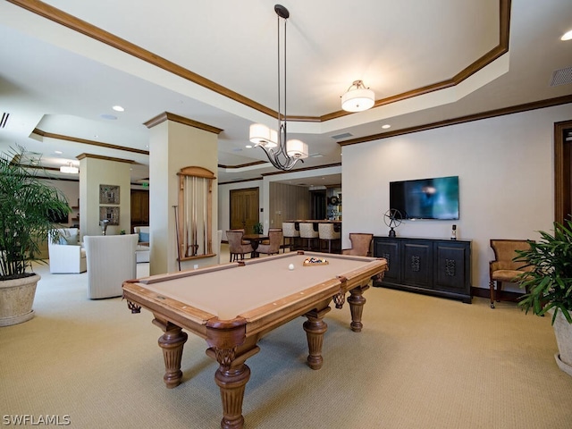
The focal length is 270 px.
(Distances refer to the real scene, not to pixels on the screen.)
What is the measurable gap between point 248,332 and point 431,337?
2372mm

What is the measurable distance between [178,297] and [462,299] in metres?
4.04

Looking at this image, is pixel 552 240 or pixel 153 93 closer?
pixel 552 240

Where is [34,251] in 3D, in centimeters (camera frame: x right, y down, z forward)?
(-307, 45, 324)

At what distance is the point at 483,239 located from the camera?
13.6 ft

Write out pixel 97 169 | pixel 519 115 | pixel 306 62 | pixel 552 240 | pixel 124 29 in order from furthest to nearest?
pixel 97 169 → pixel 519 115 → pixel 306 62 → pixel 124 29 → pixel 552 240

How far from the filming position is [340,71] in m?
3.45

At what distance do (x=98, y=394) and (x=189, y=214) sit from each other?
286 centimetres

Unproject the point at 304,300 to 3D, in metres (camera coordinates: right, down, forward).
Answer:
(0.12, 0.54, 1.67)

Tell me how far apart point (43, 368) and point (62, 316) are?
1381 millimetres

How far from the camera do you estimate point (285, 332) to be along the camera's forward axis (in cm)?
294

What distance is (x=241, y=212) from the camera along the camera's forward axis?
11711mm

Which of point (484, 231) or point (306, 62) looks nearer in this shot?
point (306, 62)

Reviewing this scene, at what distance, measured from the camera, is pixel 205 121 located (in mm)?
4410

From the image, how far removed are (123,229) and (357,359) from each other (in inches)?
305

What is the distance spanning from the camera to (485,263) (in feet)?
13.5

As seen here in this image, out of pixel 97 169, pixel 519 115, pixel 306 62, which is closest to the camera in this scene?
pixel 306 62

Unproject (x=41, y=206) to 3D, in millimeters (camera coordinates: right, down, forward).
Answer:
(-2901, -101, 3150)

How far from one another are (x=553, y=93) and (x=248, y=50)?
3.92m

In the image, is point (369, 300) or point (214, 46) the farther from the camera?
point (369, 300)

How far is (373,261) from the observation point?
3.03 m

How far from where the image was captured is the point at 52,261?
5703mm

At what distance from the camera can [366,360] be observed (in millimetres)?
2336
